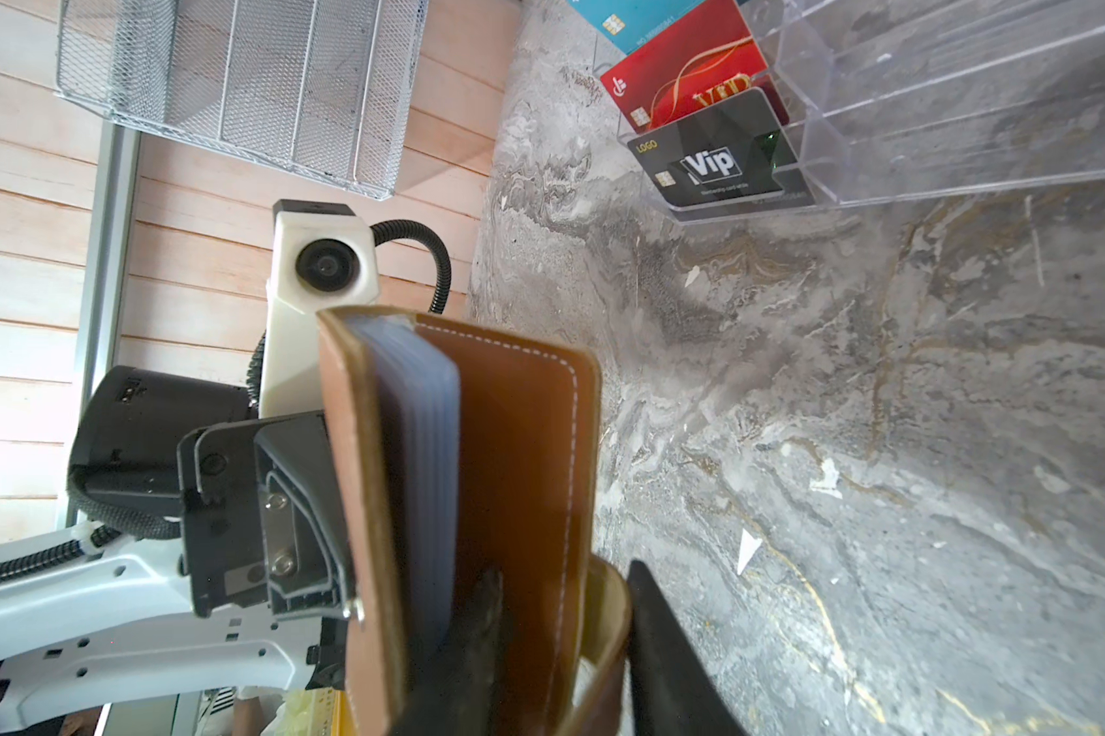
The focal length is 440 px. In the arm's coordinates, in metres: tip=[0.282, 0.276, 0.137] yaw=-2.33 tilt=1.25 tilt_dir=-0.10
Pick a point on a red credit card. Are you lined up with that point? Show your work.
Red credit card: pixel (702, 60)
Going straight down, the gripper lands at: (873, 560)
Gap right in the picture: about 0.010 m (as if seen from straight overhead; perspective puts the point's pixel left of the landing spot)
Gap up in the picture: about 0.178 m
Picture right, in the arm's axes = (cos(yaw), sin(yaw)) = (cos(-2.33), sin(-2.33)) = (-0.688, -0.725)
Picture up, in the arm's axes = (-sin(yaw), cos(yaw)) = (0.725, -0.688)
Move = gap right * picture right + gap up * picture up = 0.010 * (-0.688, -0.725) + 0.178 * (0.725, -0.688) = (0.122, -0.130) m
New position = tip + move = (0.282, 0.276) + (0.122, -0.130) = (0.404, 0.146) m
Length of the move = sqrt(0.122^2 + (-0.130)^2) = 0.178 m
Lined up (within 0.02 m)? 0.178 >= 0.02, so no
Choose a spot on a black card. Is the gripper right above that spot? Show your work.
Black card: pixel (711, 158)
Going straight down, the gripper lands at: (873, 560)
Gap right in the picture: about -0.013 m
Gap up in the picture: about 0.160 m
Picture right, in the arm's axes = (cos(yaw), sin(yaw)) = (cos(-2.33), sin(-2.33)) = (-0.688, -0.725)
Picture up, in the arm's axes = (-sin(yaw), cos(yaw)) = (0.725, -0.688)
Move = gap right * picture right + gap up * picture up = -0.013 * (-0.688, -0.725) + 0.160 * (0.725, -0.688) = (0.125, -0.101) m
New position = tip + move = (0.282, 0.276) + (0.125, -0.101) = (0.407, 0.175) m
Length of the move = sqrt(0.125^2 + (-0.101)^2) = 0.161 m
Lined up (within 0.02 m)? 0.161 >= 0.02, so no
